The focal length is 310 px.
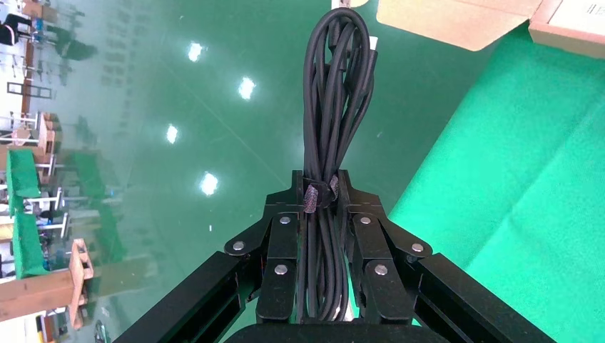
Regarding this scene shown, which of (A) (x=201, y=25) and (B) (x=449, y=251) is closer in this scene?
(B) (x=449, y=251)

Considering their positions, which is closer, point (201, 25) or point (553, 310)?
point (553, 310)

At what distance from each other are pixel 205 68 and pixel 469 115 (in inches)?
21.21

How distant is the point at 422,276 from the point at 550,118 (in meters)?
0.320

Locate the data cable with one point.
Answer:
[335,93]

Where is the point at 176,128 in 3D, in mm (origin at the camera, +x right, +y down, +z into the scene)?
(-321, -119, 785)

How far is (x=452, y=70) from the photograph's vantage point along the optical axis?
1.191ft

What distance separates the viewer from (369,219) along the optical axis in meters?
0.122

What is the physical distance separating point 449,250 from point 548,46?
24.2 centimetres

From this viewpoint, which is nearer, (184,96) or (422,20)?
(422,20)

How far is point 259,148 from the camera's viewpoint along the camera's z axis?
566 mm

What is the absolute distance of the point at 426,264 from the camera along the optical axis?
10.0cm

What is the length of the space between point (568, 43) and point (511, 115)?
0.259 ft

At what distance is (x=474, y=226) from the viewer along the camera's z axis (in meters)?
0.359

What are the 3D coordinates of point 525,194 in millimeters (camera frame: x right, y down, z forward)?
(239, 20, 331)

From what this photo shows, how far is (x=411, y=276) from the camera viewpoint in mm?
105

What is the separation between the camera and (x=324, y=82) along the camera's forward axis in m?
0.146

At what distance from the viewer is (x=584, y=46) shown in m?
0.294
